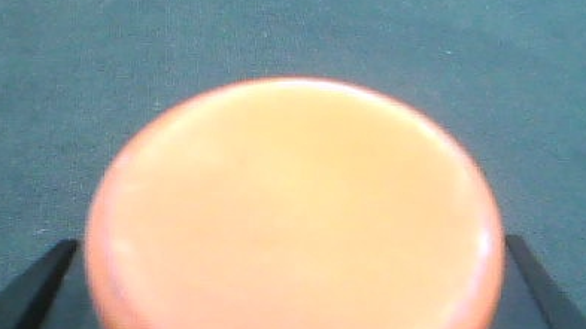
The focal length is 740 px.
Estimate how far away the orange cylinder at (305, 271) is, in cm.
8.2
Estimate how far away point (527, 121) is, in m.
0.538
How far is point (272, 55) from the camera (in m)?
0.592
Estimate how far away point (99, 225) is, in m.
0.085
